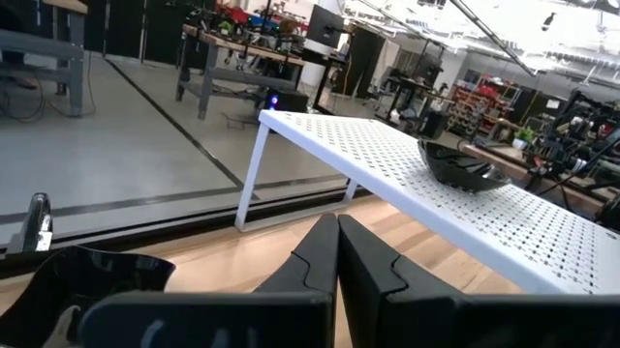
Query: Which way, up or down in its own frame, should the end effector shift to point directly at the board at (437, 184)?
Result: down
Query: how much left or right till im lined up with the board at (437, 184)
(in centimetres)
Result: 10.5 cm right
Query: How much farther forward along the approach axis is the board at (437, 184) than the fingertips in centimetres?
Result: 17.3 cm
